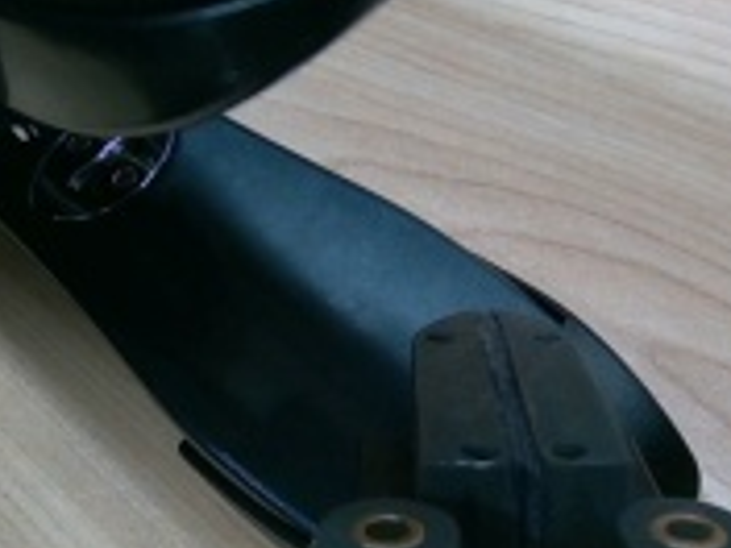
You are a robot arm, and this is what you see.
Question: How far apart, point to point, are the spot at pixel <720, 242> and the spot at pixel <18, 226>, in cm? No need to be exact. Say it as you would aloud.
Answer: Twelve centimetres

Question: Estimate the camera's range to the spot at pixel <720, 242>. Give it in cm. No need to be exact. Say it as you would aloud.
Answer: Fourteen centimetres

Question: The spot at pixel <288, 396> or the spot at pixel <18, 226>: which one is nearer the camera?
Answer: The spot at pixel <288, 396>

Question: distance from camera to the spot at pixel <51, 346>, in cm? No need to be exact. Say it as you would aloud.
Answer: Sixteen centimetres

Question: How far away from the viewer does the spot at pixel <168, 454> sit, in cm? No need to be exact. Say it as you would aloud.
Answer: Fourteen centimetres

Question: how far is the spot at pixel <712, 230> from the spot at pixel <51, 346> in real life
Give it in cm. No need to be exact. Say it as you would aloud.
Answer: Eleven centimetres

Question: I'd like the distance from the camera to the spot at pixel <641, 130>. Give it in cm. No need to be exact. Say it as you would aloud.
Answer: Sixteen centimetres

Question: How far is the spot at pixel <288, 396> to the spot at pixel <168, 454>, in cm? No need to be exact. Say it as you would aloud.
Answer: Three centimetres

